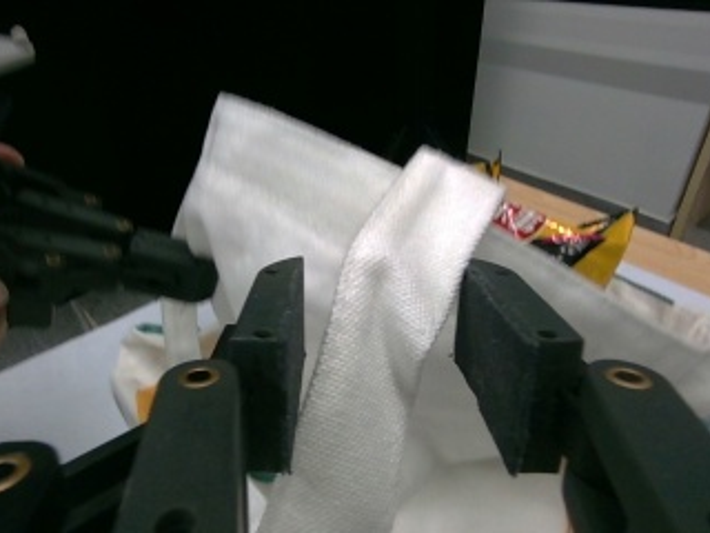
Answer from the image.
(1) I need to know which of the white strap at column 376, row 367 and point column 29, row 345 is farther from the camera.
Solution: point column 29, row 345
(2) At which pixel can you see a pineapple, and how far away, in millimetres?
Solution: pineapple not found
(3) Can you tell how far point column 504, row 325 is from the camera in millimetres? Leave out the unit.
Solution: 79
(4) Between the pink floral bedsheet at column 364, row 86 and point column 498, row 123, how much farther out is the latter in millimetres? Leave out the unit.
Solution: not in the image
